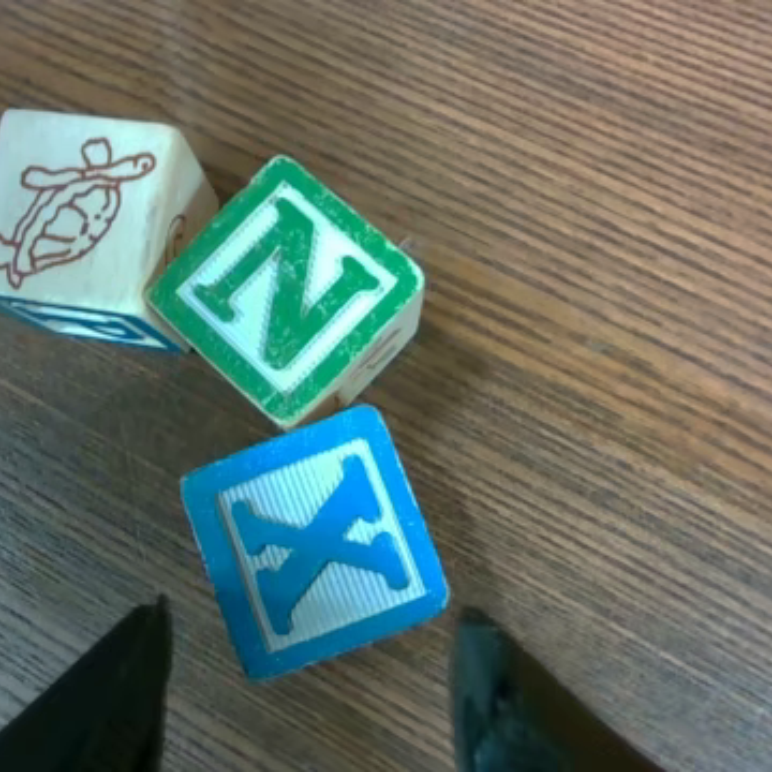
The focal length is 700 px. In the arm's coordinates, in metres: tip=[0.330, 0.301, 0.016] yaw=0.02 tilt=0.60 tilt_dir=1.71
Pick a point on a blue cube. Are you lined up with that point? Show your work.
Blue cube: pixel (309, 528)
Going straight down, the gripper lands at: (309, 638)
Error right in the image: about 0.000 m
Error up in the image: about 0.015 m
Image right, in the arm's axes = (cos(yaw), sin(yaw)) = (cos(0.02), sin(0.02)) = (1.000, 0.020)
Image up, in the arm's axes = (-sin(yaw), cos(yaw)) = (-0.020, 1.000)
Move = error right * image right + error up * image up = 0.000 * (1.000, 0.020) + 0.015 * (-0.020, 1.000) = (0.000, 0.015) m
Goal = tip + move = (0.330, 0.301) + (0.000, 0.015) = (0.330, 0.316) m
Length of the move = sqrt(0.000^2 + 0.015^2) = 0.015 m
Lined up (within 0.02 m)? 0.015 < 0.02, so yes
